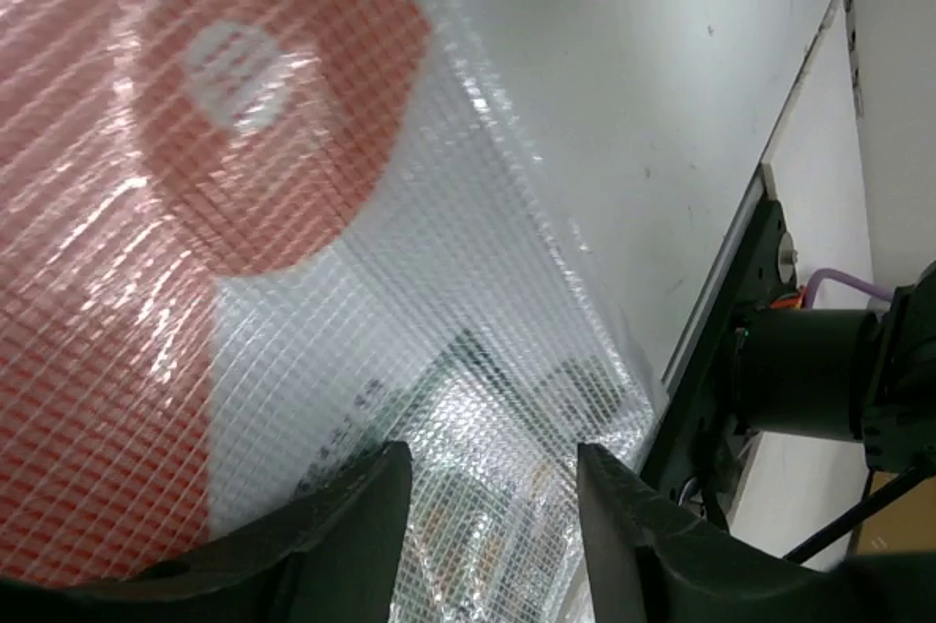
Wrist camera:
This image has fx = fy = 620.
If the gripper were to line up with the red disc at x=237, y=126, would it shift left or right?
left
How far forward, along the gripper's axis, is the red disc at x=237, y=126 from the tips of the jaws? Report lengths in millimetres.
23 mm
